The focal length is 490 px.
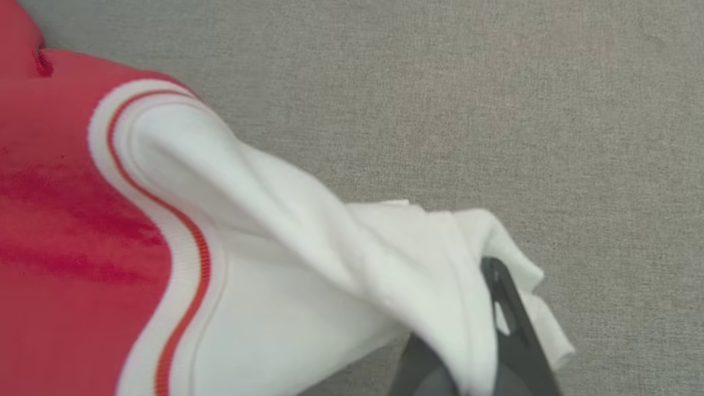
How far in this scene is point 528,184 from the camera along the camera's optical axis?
0.255 metres

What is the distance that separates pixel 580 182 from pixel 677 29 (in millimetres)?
150

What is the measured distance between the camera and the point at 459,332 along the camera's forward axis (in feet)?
0.249

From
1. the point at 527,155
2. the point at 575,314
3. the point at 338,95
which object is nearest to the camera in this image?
the point at 575,314

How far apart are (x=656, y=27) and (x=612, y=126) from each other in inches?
3.84

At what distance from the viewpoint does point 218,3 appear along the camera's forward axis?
1.183ft

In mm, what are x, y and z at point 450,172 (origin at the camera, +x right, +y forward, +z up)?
(54, 266, 14)

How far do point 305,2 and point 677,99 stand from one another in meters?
0.252

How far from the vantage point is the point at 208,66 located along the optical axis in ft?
1.077

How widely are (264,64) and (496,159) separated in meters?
0.156

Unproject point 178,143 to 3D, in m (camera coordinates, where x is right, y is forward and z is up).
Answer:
(-0.037, 0.116, 0.012)

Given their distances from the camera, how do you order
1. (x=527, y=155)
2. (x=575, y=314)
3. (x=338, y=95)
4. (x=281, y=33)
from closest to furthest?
(x=575, y=314) → (x=527, y=155) → (x=338, y=95) → (x=281, y=33)

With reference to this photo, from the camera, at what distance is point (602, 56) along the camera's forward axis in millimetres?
294

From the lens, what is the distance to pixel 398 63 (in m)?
0.310

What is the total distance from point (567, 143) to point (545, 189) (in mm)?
35

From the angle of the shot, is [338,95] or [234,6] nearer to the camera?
[338,95]

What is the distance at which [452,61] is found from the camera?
305mm

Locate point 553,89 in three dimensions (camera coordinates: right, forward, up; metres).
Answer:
(0.122, 0.285, 0.067)

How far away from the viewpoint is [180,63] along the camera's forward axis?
0.333 metres

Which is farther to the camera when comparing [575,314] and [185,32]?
[185,32]

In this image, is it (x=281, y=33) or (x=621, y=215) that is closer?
(x=621, y=215)

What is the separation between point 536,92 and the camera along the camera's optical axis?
0.285 metres

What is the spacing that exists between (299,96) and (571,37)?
179 mm
